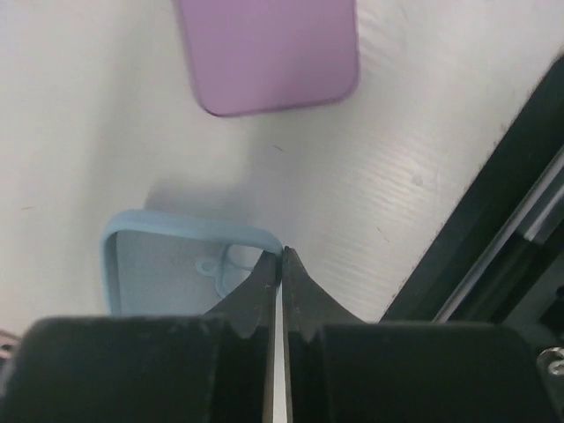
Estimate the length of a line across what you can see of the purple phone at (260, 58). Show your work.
Actual size ≈ 7.1 cm
Endpoints: (189, 58), (358, 58)
Apparent size = 358 − 189 = 169 px
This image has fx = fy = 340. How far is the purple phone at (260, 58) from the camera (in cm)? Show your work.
Depth = focal length × actual size ÷ apparent size = 340 × 7.1 ÷ 169 = 14.3 cm
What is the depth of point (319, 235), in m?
0.176
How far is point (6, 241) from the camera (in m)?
0.190
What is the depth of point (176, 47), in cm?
15.0
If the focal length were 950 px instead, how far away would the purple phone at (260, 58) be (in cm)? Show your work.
Depth = focal length × actual size ÷ apparent size = 950 × 7.1 ÷ 169 = 39.9 cm
